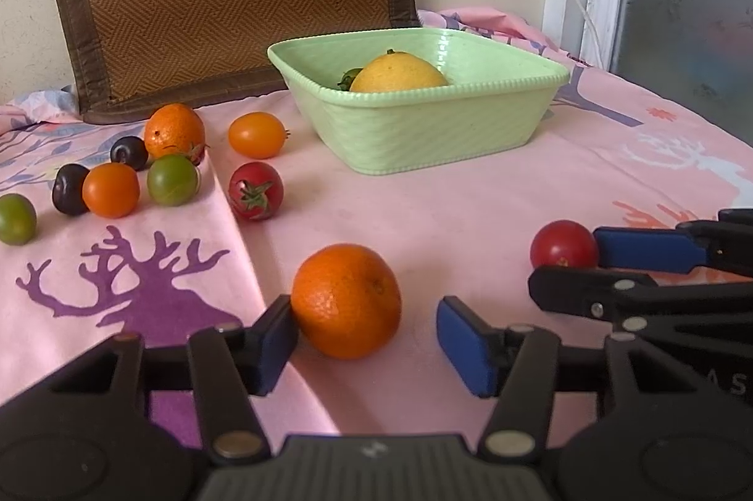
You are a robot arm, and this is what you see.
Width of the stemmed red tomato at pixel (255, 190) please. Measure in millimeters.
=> About 27mm, judging by the image.
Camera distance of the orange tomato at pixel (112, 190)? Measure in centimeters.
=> It's about 21.2cm away.
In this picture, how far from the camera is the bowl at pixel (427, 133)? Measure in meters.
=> It's about 0.249m away.
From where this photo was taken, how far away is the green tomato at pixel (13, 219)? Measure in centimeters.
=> About 18.9cm from the camera.
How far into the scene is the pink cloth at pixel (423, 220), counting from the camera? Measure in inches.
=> The camera is 8.8in from the pink cloth at pixel (423, 220).
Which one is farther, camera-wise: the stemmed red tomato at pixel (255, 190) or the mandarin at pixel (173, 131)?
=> I'd go with the mandarin.
